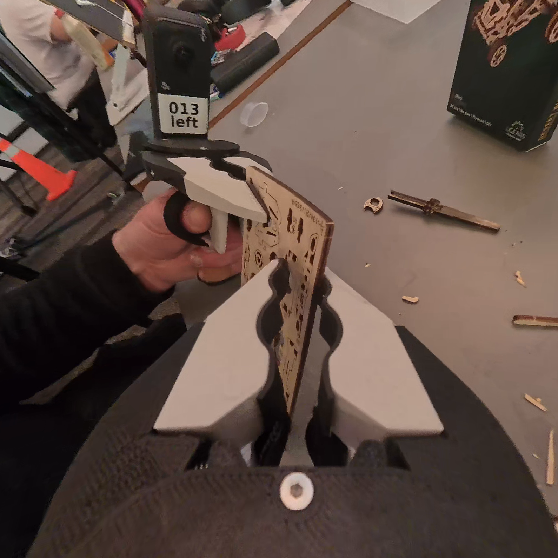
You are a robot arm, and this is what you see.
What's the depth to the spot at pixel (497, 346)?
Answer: Approximately 0.168 metres.
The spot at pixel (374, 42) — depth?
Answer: Approximately 0.408 metres.
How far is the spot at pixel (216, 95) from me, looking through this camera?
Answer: Approximately 0.563 metres.
